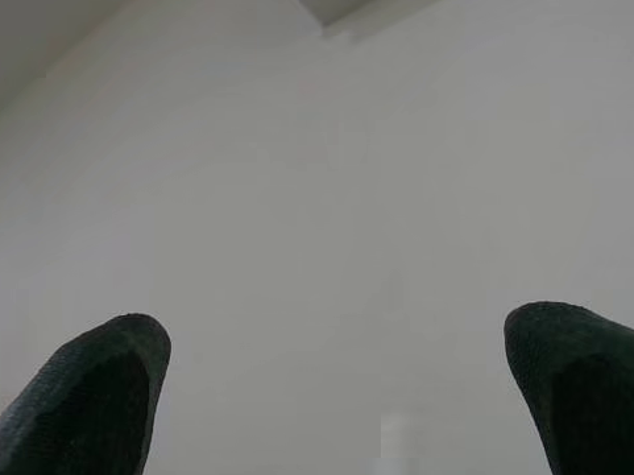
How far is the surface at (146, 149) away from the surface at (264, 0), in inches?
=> The surface at (146, 149) and the surface at (264, 0) are 12.0 inches apart.
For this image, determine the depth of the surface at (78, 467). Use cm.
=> The distance between the lens and the surface at (78, 467) is 6.1 centimeters.
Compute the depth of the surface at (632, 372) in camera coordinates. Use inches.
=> The depth of the surface at (632, 372) is 2.8 inches.
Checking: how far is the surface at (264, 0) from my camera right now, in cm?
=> In this image, the depth of the surface at (264, 0) is roughly 85.2 centimeters.
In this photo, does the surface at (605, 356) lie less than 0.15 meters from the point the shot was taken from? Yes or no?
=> Yes
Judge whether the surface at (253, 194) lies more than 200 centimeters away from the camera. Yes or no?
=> No
